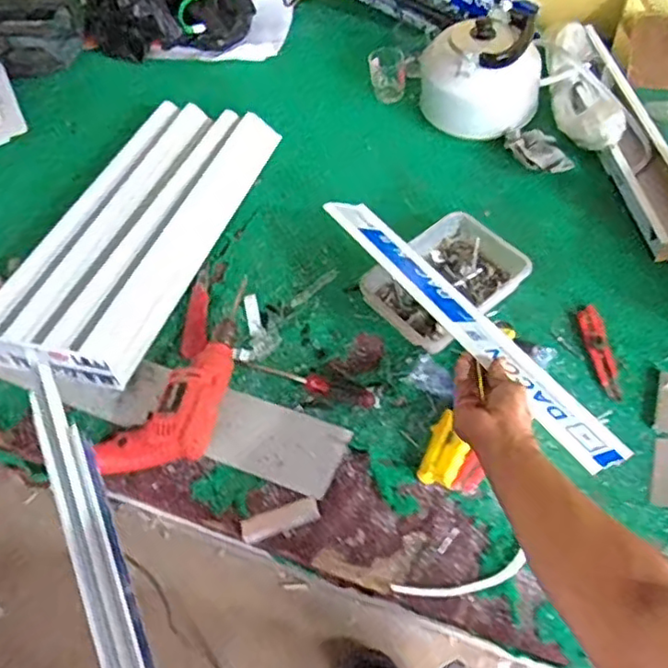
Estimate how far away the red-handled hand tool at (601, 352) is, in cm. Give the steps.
Edges: (585, 306), (613, 400)
Physical size across the view ≈ 14.4 cm
Size in the image = √((613 − 585)² + (400 − 306)²) = 98 px
Focal length ≈ 640 px
Distance from the camera = focal length × physical size / size in the image = 640 × 14.4 / 98 = 94.0 cm
